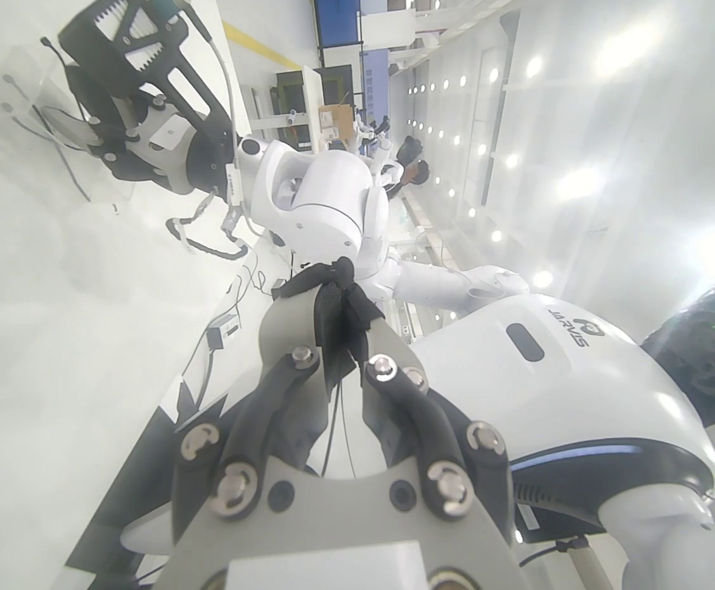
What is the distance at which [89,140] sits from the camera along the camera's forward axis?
233mm

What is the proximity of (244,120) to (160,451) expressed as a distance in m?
0.78

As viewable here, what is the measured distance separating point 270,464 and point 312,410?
2.4 cm

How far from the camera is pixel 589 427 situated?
311 millimetres

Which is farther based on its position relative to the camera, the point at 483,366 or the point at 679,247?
the point at 679,247

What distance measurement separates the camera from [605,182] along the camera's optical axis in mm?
3829

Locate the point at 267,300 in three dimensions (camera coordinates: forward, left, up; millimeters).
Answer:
(2420, 781, -43)

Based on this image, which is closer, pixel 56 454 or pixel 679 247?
pixel 56 454

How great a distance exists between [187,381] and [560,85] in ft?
19.31

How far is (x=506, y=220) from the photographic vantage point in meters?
5.39

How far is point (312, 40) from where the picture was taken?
4800 mm

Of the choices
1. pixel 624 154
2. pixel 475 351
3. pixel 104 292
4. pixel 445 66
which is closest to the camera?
pixel 104 292

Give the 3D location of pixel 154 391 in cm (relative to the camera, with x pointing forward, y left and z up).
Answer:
(33.7, 24.8, -11.8)

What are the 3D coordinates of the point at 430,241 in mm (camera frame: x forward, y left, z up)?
(6248, -1597, 1172)

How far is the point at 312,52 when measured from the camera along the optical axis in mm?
4727

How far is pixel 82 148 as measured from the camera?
24.3cm

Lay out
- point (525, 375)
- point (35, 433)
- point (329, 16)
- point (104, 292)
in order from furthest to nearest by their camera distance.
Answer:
point (329, 16) → point (525, 375) → point (104, 292) → point (35, 433)

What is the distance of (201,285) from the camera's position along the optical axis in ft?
1.48

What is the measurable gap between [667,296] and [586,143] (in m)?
2.23

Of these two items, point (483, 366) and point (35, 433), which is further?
point (483, 366)

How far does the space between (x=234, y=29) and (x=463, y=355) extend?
3.11 metres

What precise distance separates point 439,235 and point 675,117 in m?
3.66

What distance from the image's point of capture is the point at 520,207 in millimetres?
5085
